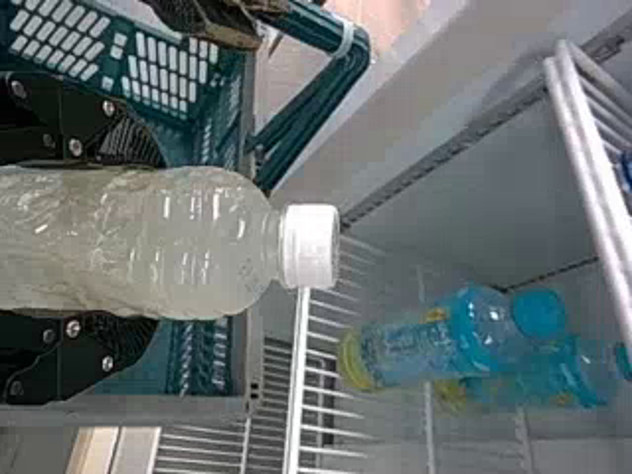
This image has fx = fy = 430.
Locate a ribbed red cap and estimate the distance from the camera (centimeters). Not visible.
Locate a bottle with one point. (198,241)
